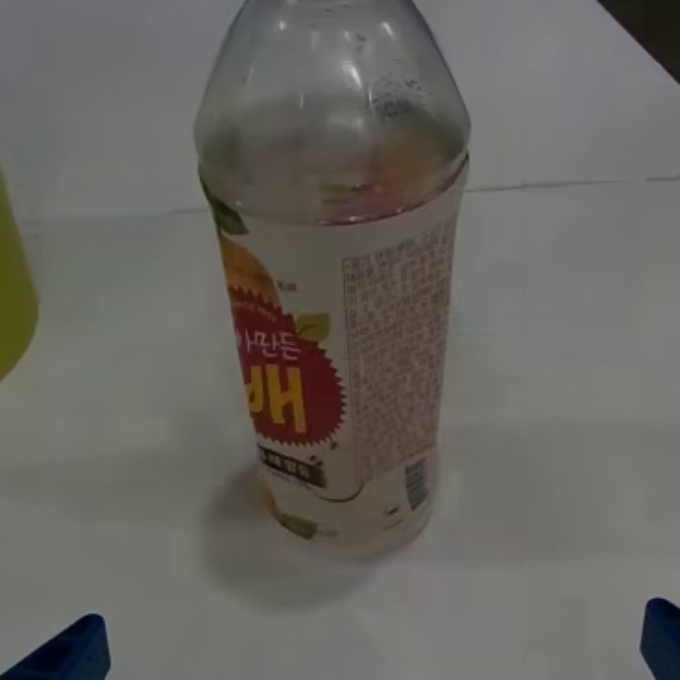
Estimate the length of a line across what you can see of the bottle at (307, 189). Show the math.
Actual size ≈ 6.1 cm
Opposite edges: (204, 189), (462, 189)
Size in pixels = 462 - 204 = 258 px
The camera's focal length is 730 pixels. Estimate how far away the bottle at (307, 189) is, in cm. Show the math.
Distance from the camera = focal length * actual size / size in pixels = 730 * 6.1 / 258 = 17.3 cm
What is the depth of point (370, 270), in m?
0.172
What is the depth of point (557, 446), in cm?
29.6
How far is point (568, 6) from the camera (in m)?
0.648
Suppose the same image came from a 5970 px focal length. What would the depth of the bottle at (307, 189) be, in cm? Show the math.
Distance from the camera = focal length * actual size / size in pixels = 5970 * 6.1 / 258 = 141.2 cm
